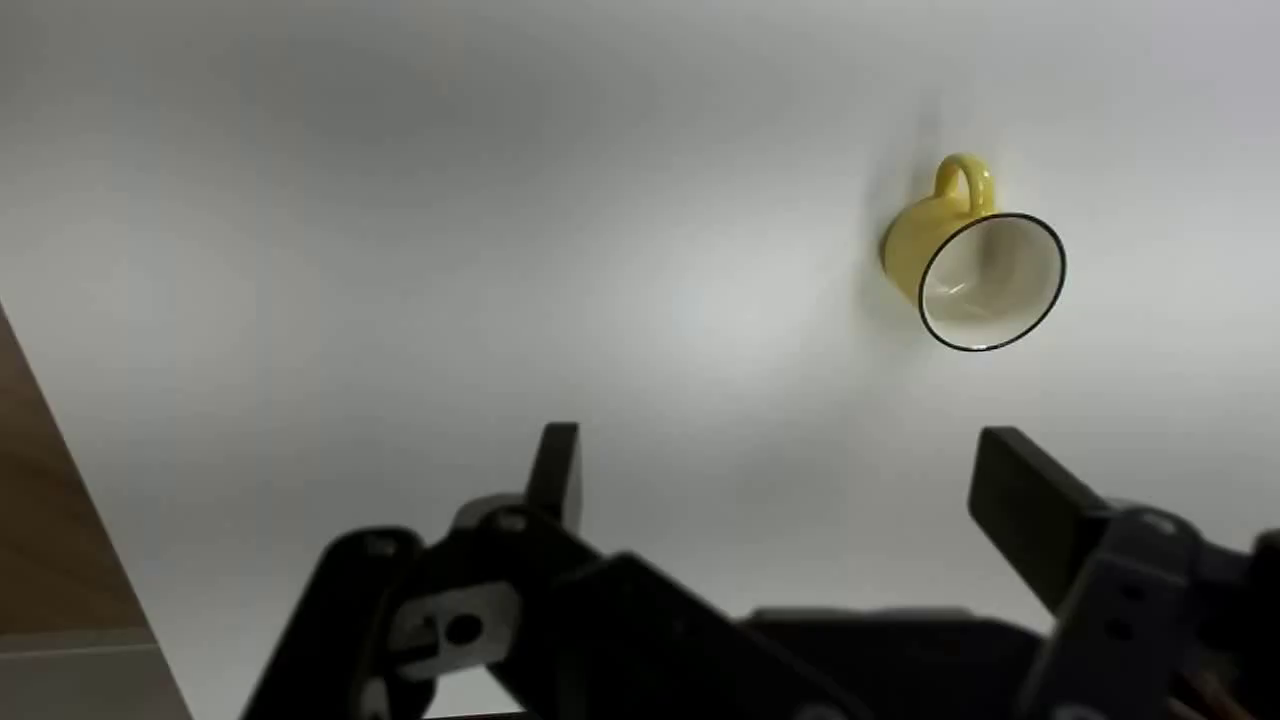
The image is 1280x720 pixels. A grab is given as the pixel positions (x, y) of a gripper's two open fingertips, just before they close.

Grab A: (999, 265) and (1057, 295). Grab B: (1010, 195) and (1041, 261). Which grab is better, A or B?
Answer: A

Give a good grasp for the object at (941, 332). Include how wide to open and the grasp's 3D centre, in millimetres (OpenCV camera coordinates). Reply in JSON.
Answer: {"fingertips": [[895, 209], [966, 247]], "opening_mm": 60, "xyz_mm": [193, -91, 493]}

